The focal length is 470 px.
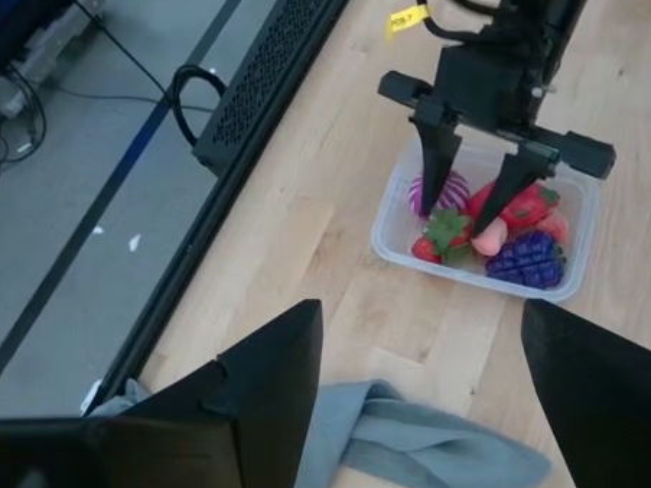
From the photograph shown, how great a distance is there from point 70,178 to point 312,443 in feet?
5.97

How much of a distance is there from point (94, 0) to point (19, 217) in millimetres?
1020

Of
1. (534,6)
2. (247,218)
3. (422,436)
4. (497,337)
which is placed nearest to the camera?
(534,6)

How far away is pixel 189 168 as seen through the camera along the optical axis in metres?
1.70

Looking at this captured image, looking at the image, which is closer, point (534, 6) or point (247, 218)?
point (534, 6)

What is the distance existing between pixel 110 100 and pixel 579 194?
199.2cm

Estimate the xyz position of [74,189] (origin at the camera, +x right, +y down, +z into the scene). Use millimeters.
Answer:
(-917, -200, 1840)

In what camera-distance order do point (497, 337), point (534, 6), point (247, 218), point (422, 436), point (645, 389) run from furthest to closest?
1. point (247, 218)
2. point (497, 337)
3. point (422, 436)
4. point (534, 6)
5. point (645, 389)

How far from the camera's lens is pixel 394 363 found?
0.40m

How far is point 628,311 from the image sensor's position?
35.6 centimetres

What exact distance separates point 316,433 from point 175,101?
1.35m

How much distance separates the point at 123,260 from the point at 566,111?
4.988ft

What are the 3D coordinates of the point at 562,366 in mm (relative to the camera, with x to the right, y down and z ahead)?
(44, 23, 82)

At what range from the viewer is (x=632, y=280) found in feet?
1.19

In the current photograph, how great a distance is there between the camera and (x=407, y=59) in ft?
1.72

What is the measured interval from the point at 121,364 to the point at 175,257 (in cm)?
11.2

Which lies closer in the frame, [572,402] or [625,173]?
[572,402]

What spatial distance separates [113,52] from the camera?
2075 mm

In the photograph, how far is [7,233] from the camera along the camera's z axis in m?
1.86

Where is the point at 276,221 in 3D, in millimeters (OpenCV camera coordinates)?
(-49, -23, 495)

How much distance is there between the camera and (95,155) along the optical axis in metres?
1.87

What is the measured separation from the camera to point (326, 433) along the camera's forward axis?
364 mm

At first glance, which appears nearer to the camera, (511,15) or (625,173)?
(511,15)
